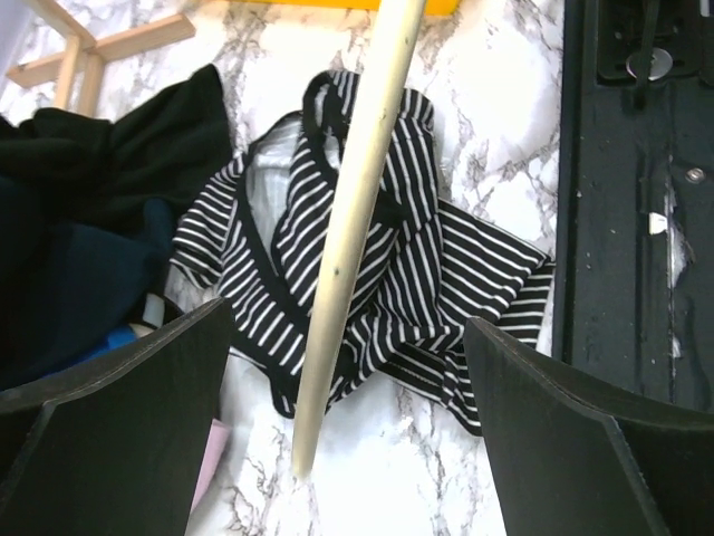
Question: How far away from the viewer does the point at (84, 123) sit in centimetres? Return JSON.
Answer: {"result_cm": 42.9}

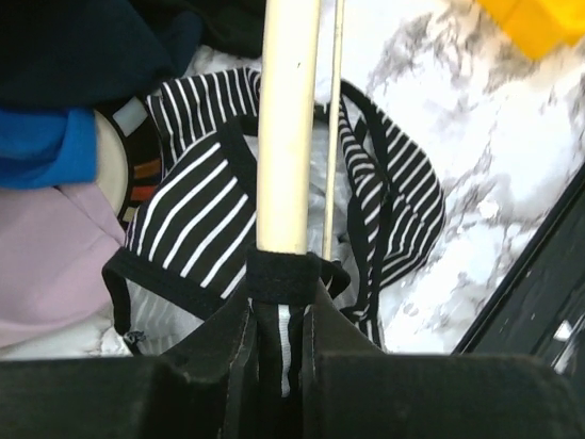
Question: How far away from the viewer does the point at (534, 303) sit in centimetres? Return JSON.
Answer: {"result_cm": 34.6}

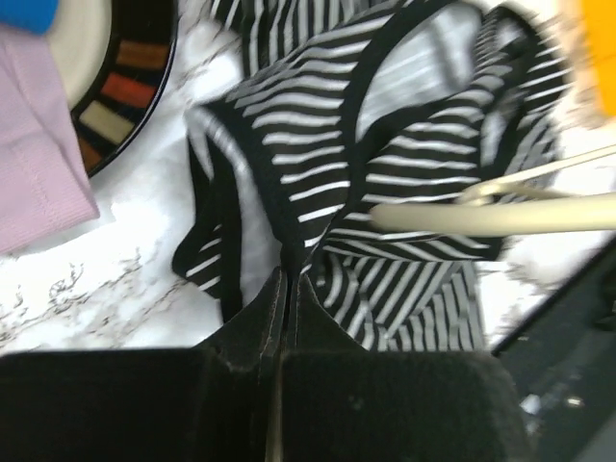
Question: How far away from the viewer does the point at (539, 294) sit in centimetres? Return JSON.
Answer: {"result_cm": 31.0}

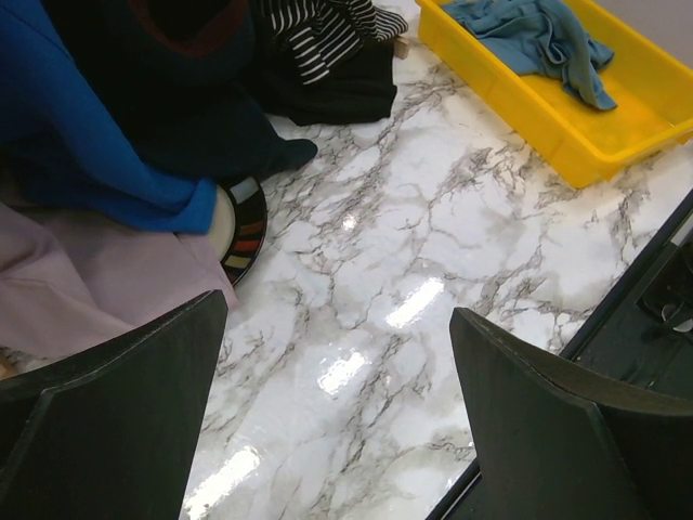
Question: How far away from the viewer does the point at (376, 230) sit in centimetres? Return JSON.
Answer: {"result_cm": 44.9}

